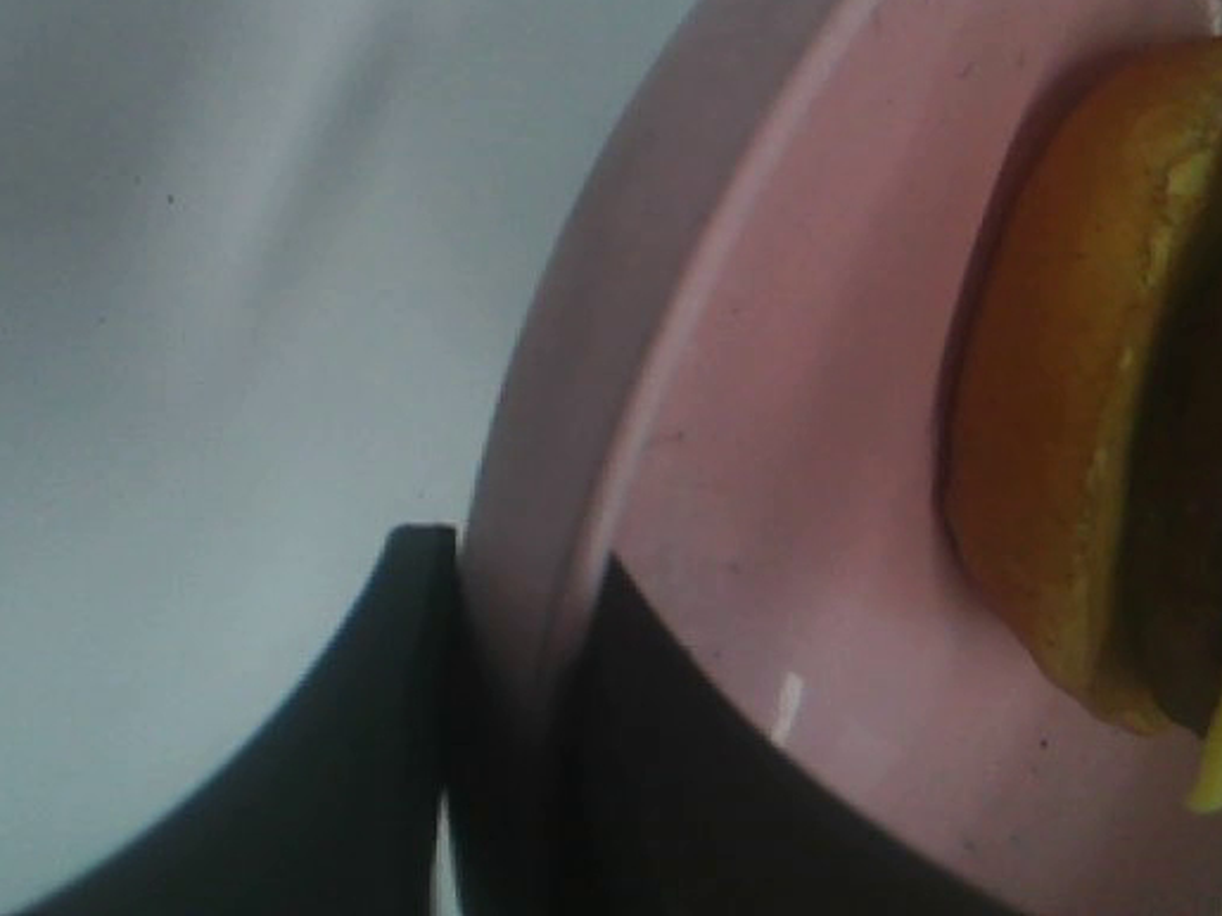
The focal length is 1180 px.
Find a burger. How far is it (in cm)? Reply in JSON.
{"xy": [1083, 421], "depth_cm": 13.9}
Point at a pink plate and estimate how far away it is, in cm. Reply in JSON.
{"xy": [727, 466], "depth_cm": 13.1}
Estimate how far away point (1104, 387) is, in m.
0.138
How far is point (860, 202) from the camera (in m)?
0.133
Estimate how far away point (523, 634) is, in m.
0.089
